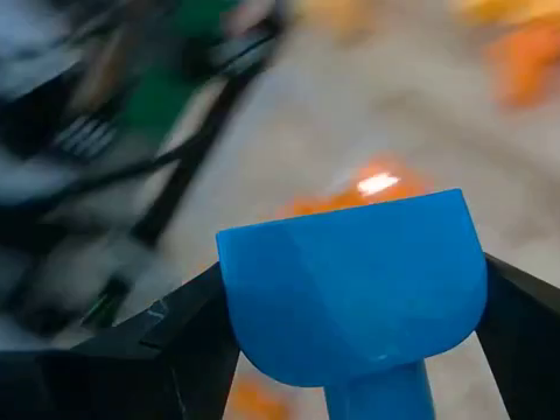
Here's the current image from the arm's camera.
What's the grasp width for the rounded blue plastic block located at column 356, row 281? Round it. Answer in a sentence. I'd estimate 0.04 meters.
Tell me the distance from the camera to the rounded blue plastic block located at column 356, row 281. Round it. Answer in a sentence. The camera is 0.08 meters from the rounded blue plastic block located at column 356, row 281.
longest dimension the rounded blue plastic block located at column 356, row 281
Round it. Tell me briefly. Around 0.06 meters, longest side.
